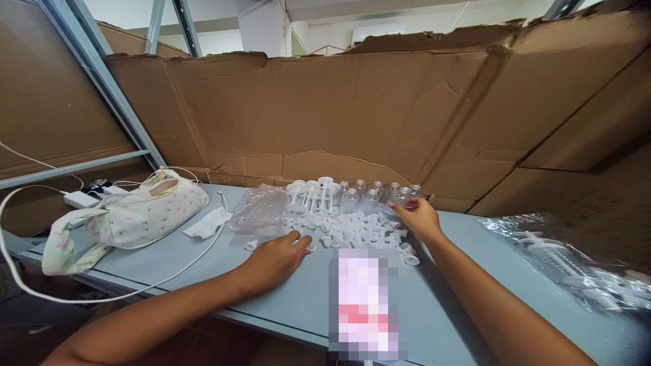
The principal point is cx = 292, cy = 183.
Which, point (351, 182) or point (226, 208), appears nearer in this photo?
point (226, 208)

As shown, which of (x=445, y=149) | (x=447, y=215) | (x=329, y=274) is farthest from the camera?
(x=447, y=215)

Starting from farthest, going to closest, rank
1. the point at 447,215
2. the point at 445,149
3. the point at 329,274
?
the point at 447,215
the point at 445,149
the point at 329,274

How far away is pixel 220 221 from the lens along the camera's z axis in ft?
1.302

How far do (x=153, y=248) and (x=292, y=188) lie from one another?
37.4cm

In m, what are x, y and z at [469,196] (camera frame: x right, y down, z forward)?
(0.486, 0.049, 0.442)

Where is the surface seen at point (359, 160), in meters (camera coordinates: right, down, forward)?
(0.192, -0.085, 0.464)

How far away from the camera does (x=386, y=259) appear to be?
310 millimetres

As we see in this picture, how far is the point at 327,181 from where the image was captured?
484 mm

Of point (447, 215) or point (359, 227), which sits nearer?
point (359, 227)

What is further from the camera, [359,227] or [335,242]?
[359,227]

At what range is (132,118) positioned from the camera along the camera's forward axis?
493 mm

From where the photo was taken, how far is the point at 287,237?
0.266m

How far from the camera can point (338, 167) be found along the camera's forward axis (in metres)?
0.488

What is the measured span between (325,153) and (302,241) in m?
0.334

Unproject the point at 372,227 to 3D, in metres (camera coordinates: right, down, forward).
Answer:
(0.191, 0.140, 0.387)

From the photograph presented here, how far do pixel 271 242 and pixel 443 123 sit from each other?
48.4 cm

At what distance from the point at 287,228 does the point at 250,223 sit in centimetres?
8.8

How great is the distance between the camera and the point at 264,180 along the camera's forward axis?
569 millimetres

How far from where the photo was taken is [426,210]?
13.15 inches

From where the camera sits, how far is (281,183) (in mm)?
559

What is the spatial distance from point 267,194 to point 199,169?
1.051ft

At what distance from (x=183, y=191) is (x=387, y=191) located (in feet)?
1.788
